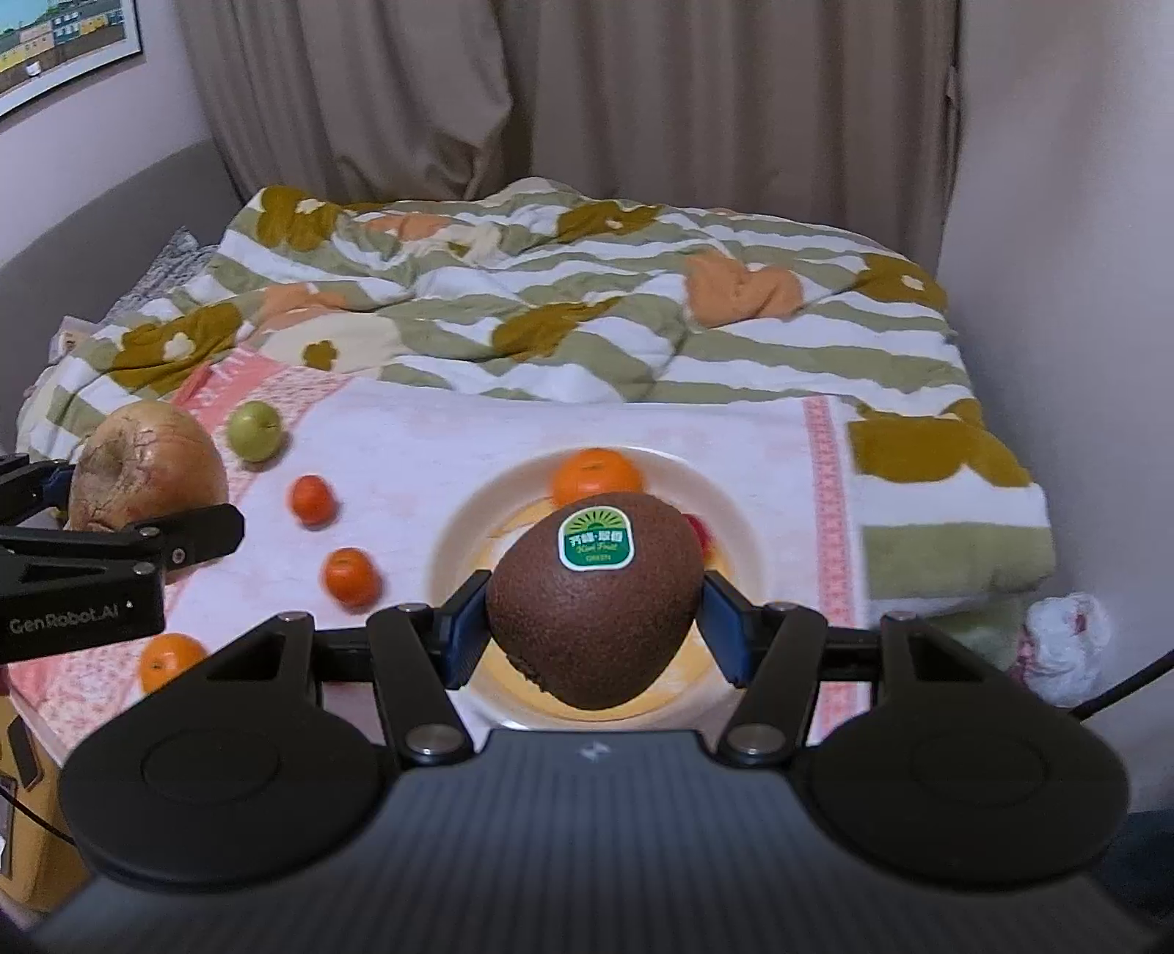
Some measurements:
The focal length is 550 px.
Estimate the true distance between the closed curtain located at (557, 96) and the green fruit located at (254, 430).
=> distance from the closed curtain to the green fruit is roughly 1215 mm
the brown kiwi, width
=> The real-world width of the brown kiwi is close to 46 mm.
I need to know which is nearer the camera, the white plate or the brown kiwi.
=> Of the white plate and the brown kiwi, the shallower in depth is the brown kiwi.
